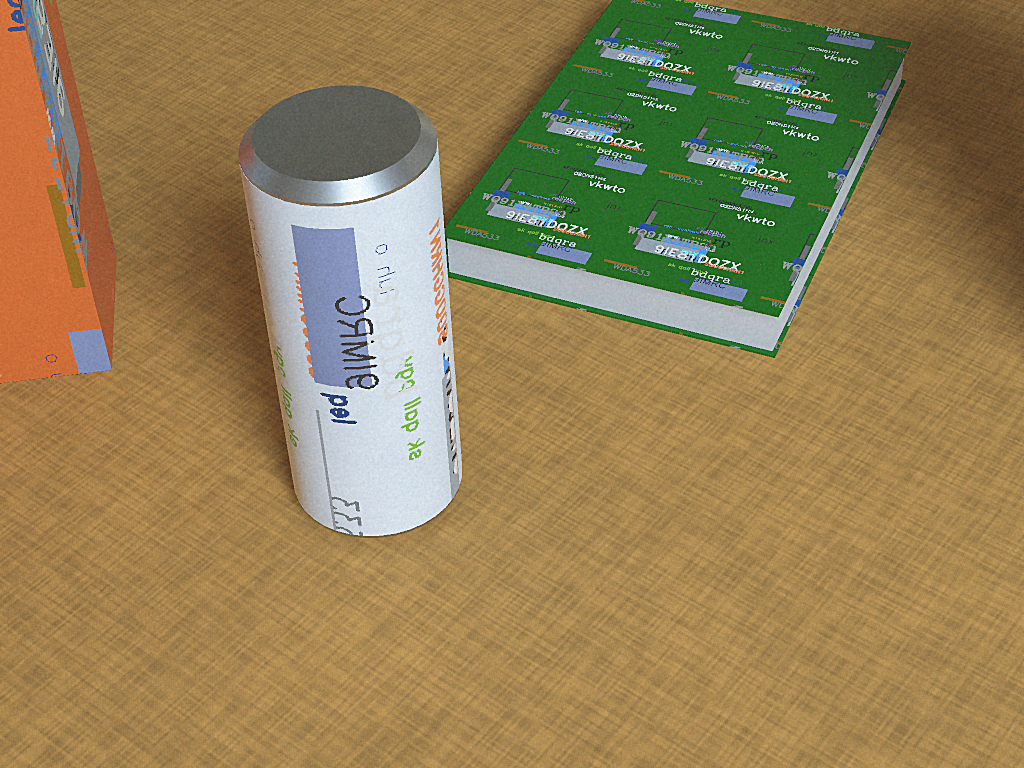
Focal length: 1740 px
measured depth of the book at (683, 170) ... 63.9 cm
camera depth of the can at (357, 305) ... 46.8 cm
point (761, 93) z-depth ... 67.5 cm
point (212, 286) camera depth ... 62.9 cm
spatial distance the can at (357, 305) to the book at (683, 170) ... 20.9 cm
depth to point (459, 454) ... 53.8 cm
camera-to-point (800, 167) distance ... 63.8 cm
